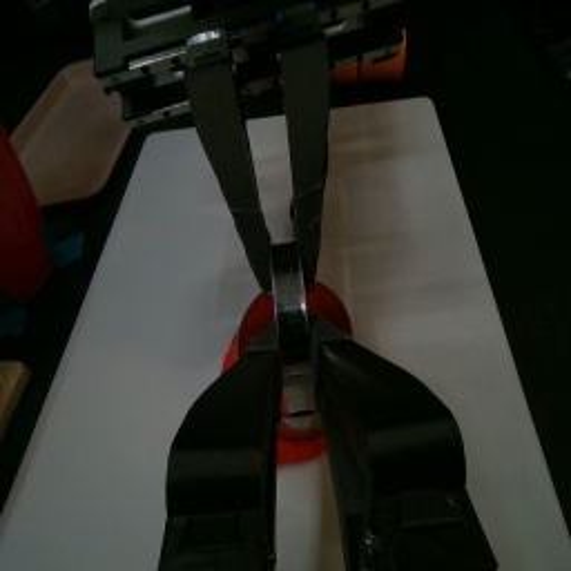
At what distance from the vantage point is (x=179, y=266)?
22.3 centimetres

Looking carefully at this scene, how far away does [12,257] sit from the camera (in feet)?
0.76

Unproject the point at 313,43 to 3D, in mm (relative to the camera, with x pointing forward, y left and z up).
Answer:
(140, -11, 73)

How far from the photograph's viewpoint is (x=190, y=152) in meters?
0.27

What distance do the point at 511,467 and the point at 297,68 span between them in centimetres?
15.3

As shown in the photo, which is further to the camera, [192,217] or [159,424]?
[192,217]

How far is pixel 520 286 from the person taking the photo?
7.16 inches

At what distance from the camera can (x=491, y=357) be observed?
0.546 ft

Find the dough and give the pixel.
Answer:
(259, 315)

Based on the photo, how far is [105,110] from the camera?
1.067 ft

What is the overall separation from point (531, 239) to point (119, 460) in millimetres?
237

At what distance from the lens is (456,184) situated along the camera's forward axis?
0.719ft

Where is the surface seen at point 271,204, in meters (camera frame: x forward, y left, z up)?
(0.238, 0.010, 0.042)

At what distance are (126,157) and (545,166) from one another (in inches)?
11.97

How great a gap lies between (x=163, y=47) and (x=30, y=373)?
0.16 meters

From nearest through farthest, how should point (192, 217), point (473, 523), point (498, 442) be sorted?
point (473, 523) < point (498, 442) < point (192, 217)

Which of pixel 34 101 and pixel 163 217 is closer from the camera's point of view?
pixel 163 217

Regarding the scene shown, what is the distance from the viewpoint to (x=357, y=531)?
98 millimetres
